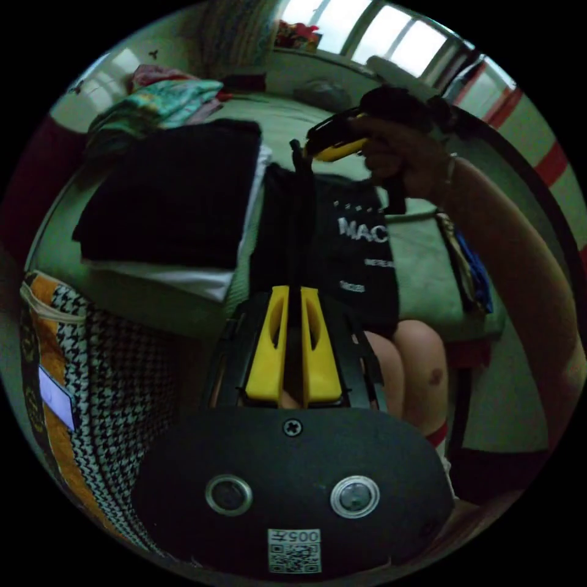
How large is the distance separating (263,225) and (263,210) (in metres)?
0.046

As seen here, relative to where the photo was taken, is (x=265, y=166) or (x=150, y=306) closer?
(x=150, y=306)

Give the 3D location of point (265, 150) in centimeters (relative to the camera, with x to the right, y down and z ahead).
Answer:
(-9.0, -41.1, 36.6)

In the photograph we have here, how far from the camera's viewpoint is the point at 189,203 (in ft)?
0.796

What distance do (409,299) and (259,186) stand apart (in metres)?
0.487

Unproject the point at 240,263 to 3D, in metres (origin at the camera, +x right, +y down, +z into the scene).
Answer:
(-0.112, -0.067, 0.322)

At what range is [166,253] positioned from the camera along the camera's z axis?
9.33 inches

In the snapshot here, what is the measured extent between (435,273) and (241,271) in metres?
0.609

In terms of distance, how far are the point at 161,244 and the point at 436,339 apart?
0.604 meters

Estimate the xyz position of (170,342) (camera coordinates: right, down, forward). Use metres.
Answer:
(-0.486, 0.168, 0.534)

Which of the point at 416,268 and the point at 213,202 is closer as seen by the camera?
the point at 213,202

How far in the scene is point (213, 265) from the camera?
281 mm

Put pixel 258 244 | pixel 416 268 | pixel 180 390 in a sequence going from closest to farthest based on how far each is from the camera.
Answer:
1. pixel 258 244
2. pixel 416 268
3. pixel 180 390

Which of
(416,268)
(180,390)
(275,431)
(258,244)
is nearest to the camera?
(275,431)

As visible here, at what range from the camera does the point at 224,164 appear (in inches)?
10.78

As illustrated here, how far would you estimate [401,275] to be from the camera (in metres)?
0.425

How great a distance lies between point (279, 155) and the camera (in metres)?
0.435

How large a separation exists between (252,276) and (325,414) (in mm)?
298

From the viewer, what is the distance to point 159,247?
22.8 centimetres

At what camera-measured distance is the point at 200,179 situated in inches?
9.84

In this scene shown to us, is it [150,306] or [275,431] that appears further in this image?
[150,306]

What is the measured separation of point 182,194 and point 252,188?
0.540 ft

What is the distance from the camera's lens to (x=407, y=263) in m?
0.447
